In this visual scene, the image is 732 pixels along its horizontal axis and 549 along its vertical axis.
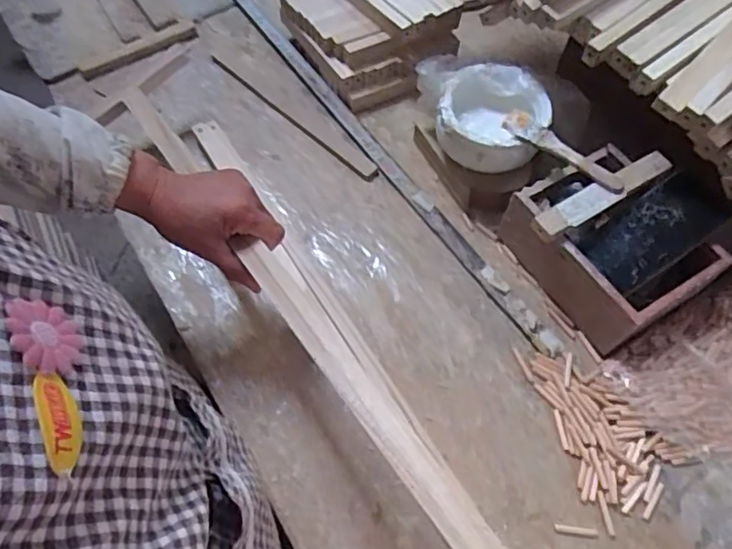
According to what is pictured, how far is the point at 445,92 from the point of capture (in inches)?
26.92

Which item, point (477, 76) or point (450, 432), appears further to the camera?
point (477, 76)

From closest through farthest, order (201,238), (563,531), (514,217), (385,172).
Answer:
(201,238), (563,531), (514,217), (385,172)

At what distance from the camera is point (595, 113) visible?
71.8 cm

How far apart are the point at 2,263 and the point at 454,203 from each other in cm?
55.2

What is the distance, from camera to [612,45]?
2.026ft

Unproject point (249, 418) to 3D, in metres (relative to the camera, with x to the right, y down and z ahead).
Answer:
(-0.121, 0.149, 0.606)

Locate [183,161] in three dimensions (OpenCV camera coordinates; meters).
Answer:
(-0.200, -0.124, 0.637)

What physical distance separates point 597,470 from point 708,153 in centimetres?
32.8

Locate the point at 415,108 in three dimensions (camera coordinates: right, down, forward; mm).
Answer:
(67, -225, 795)

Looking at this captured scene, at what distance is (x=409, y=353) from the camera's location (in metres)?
0.639

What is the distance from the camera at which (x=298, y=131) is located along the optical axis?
78.6cm

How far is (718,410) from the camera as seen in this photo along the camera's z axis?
0.600 meters

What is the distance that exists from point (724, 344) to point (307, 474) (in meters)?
0.454

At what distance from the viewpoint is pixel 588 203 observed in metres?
0.610

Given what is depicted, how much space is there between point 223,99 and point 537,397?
0.569 m

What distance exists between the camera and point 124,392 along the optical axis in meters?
0.285

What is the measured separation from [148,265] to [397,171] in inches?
13.05

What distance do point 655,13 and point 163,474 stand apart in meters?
0.653

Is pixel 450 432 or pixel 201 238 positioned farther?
pixel 450 432

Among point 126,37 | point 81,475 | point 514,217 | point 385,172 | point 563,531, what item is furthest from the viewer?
point 126,37

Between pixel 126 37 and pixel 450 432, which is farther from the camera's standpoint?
pixel 126 37

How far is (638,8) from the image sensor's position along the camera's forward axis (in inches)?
24.84
